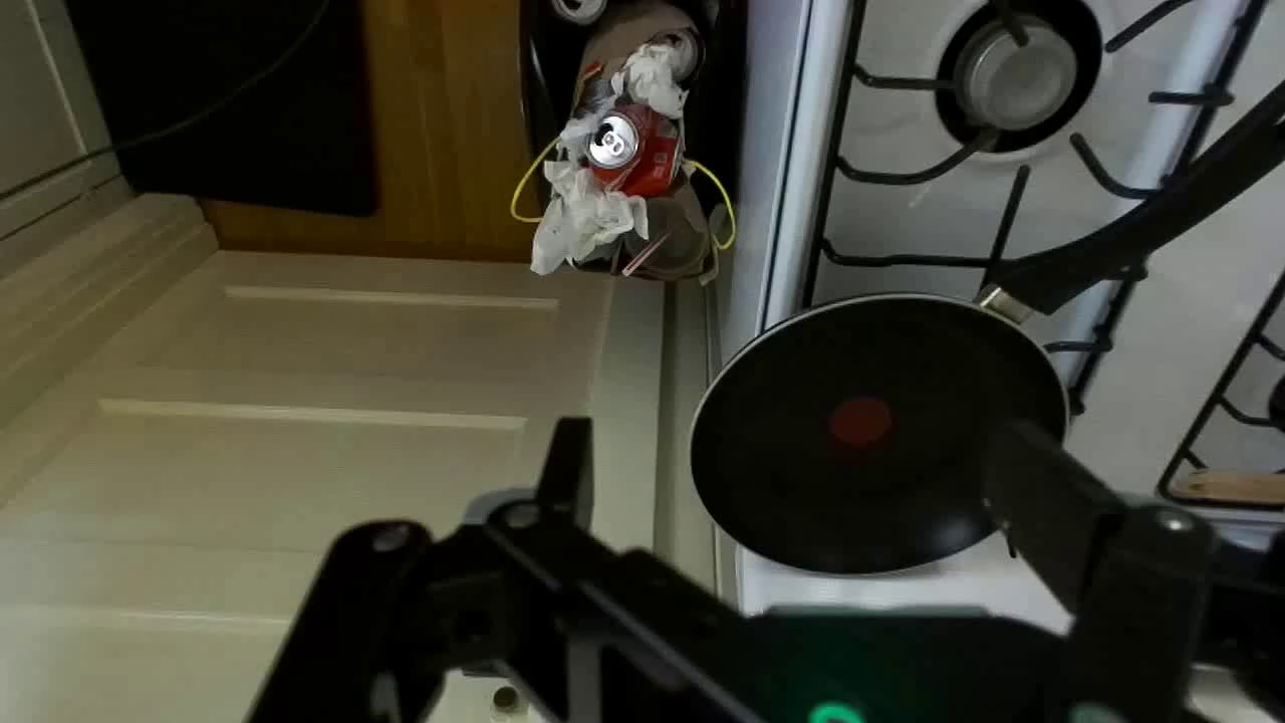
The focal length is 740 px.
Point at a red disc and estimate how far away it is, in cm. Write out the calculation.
Pixel: (860, 423)
Opposite edges: (831, 433), (889, 409)
Size in the image = sqrt((889 - 831)**2 + (433 - 409)**2) = 63 px
True size ~ 4.8 cm
Distance from the camera = focal length * true size / size in the image = 740 * 4.8 / 63 = 56.4 cm
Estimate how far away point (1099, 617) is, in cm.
8.7
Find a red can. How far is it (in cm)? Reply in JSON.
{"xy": [654, 150], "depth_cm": 73.5}
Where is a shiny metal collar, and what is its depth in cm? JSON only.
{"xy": [1003, 303], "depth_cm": 45.8}
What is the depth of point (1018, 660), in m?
0.088
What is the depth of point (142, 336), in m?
1.304
